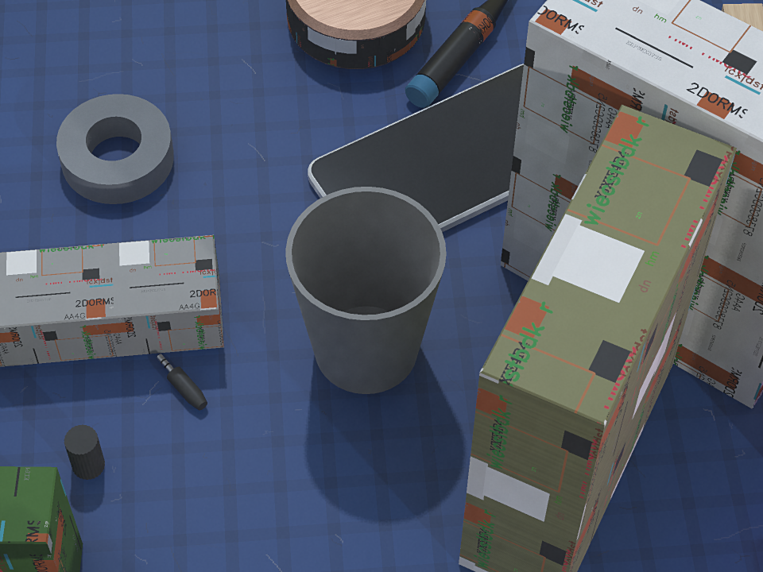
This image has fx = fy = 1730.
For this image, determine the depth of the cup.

Around 92.9 centimeters.

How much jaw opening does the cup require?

Around 7.5 centimeters.

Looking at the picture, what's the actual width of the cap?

Around 1.6 centimeters.

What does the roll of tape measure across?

Around 6.4 centimeters.

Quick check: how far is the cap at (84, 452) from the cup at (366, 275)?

Around 17.7 centimeters.

